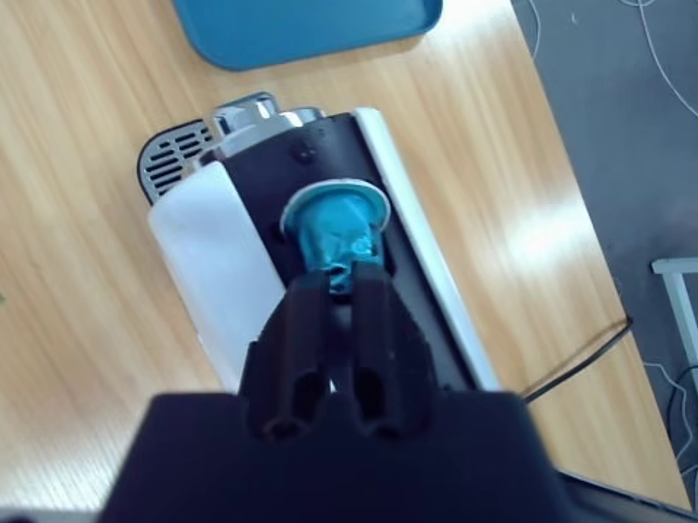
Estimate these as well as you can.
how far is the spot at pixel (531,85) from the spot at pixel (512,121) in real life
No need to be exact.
5 centimeters
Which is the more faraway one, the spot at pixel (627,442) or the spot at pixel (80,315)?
The spot at pixel (627,442)
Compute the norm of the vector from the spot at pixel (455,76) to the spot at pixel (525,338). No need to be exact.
27 centimeters
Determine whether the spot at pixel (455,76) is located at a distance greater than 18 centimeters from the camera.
Yes
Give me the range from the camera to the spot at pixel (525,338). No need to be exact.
44 centimeters
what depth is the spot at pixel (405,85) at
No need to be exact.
41 centimeters
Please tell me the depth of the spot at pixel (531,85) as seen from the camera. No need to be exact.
46 centimeters
